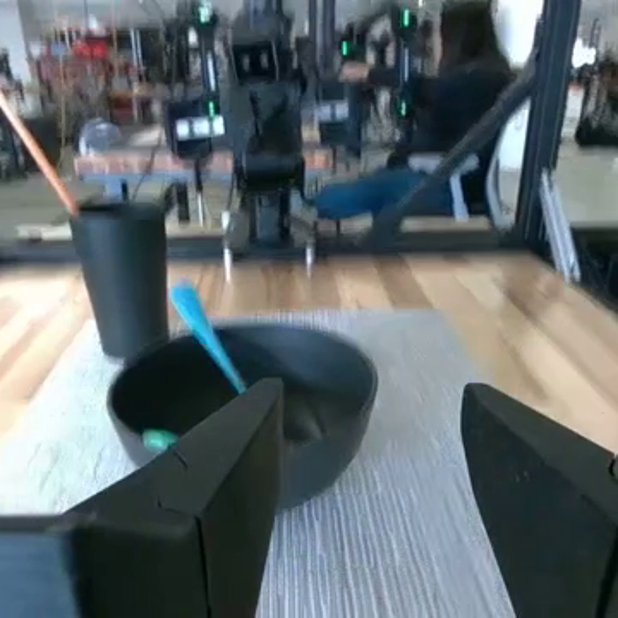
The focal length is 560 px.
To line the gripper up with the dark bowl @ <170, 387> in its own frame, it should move 0.115 m to the left and 0.110 m down.
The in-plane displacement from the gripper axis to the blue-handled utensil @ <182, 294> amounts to 0.115 m to the left and 0.062 m down.
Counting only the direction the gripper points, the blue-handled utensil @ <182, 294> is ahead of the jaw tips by 0.267 m.
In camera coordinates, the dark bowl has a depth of 0.356 m.
